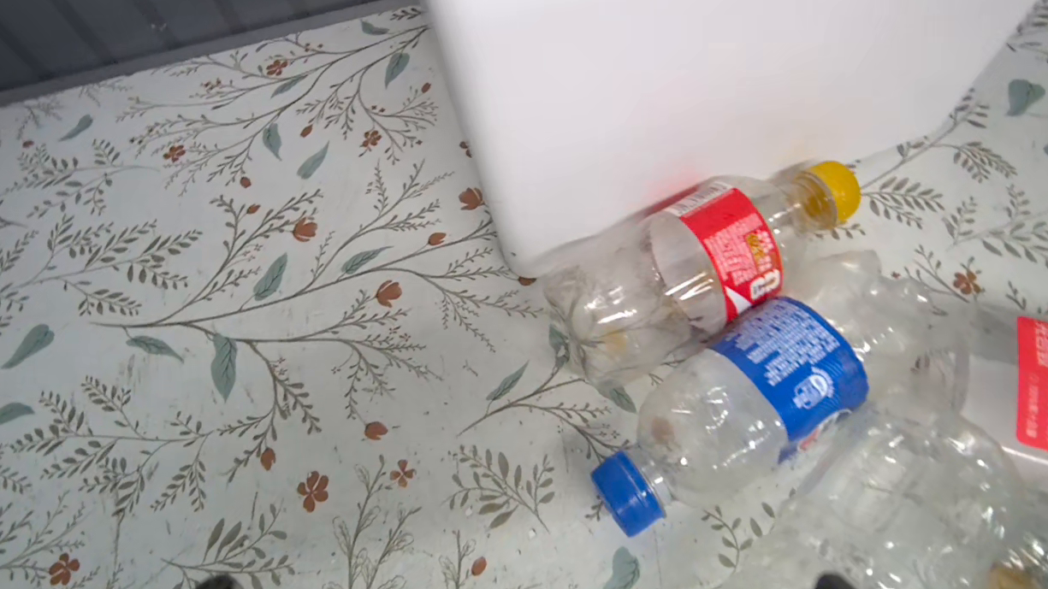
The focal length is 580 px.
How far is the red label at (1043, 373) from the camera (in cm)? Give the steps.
Physical size ≈ 4.9 cm
Opposite edges: (1043, 449), (1044, 322)
Size in pixels = √((1044 − 1043)² + (449 − 322)²) = 127 px
Depth = focal length × physical size / size in pixels = 580 × 4.9 / 127 = 22.4 cm
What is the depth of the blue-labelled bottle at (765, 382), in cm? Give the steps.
Physical size ≈ 15.6 cm
Opposite edges: (597, 486), (919, 288)
Size in pixels = √((919 − 597)² + (486 − 288)²) = 378 px
Depth = focal length × physical size / size in pixels = 580 × 15.6 / 378 = 23.9 cm
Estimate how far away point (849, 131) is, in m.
0.30
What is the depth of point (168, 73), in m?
0.44
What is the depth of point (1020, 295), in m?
0.29
